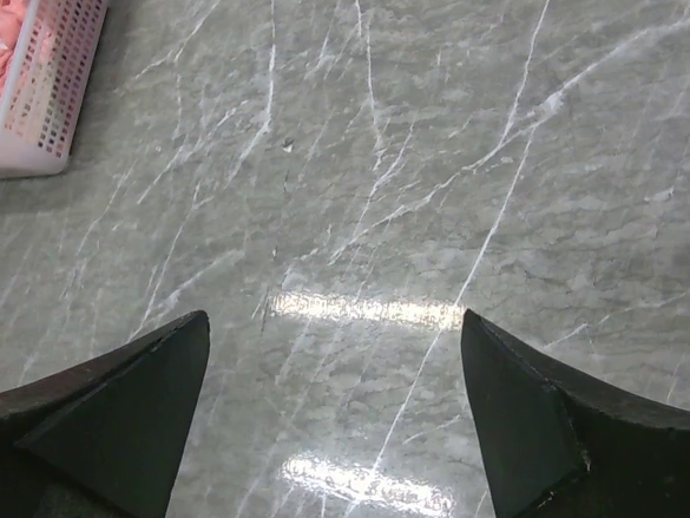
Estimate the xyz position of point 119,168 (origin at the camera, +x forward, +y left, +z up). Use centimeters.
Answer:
(54.8, 26.6, 10.7)

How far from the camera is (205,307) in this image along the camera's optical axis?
1.455ft

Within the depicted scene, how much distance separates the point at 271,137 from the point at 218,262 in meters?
0.133

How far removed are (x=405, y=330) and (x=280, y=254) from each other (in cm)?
13.8

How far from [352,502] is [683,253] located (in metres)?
0.284

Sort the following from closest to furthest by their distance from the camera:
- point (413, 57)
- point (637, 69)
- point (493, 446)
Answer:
1. point (493, 446)
2. point (637, 69)
3. point (413, 57)

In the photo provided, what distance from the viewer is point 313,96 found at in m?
0.450

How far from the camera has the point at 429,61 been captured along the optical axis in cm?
40.4

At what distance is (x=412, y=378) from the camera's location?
0.344m

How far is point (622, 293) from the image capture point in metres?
0.300

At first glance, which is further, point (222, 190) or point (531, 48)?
point (222, 190)

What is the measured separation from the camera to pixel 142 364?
104 mm

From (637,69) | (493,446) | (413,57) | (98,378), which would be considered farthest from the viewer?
(413,57)

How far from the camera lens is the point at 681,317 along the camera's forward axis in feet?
0.928

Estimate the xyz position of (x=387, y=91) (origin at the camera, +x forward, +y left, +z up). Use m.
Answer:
(0.415, -0.038, 0.149)

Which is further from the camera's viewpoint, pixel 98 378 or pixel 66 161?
pixel 66 161

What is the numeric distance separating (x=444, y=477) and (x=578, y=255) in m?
0.179

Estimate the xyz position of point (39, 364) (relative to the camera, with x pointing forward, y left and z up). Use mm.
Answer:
(527, 350, -120)

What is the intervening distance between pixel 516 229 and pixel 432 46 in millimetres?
185

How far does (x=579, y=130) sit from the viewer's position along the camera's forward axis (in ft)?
1.103

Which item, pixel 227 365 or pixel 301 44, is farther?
pixel 301 44

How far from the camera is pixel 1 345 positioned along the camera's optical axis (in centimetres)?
56.5

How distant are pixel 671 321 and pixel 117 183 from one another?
1.810ft
